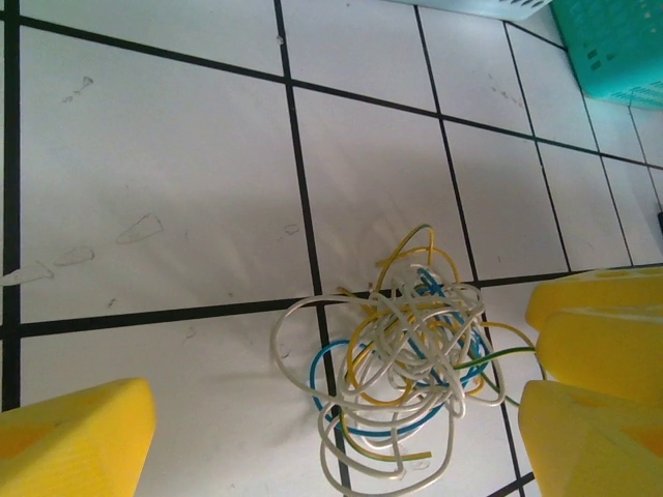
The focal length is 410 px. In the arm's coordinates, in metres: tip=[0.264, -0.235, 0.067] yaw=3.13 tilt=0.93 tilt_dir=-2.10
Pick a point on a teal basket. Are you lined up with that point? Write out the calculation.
Teal basket: at (613, 36)
Going straight down, the gripper lands at: (239, 394)
Gap right in the image: about 0.273 m
Gap up in the image: about 0.264 m
Image right, in the arm's axes = (cos(yaw), sin(yaw)) = (cos(3.13), sin(3.13)) = (-1.000, 0.012)
Image up, in the arm's axes = (-sin(yaw), cos(yaw)) = (-0.012, -1.000)
Move = gap right * image right + gap up * image up = 0.273 * (-1.000, 0.012) + 0.264 * (-0.012, -1.000) = (-0.276, -0.261) m
New position = tip + move = (0.264, -0.235) + (-0.276, -0.261) = (-0.012, -0.496) m
Distance to move = sqrt((-0.276)^2 + (-0.261)^2) = 0.380 m
Lined up (within 0.02 m)? 0.380 >= 0.02, so no
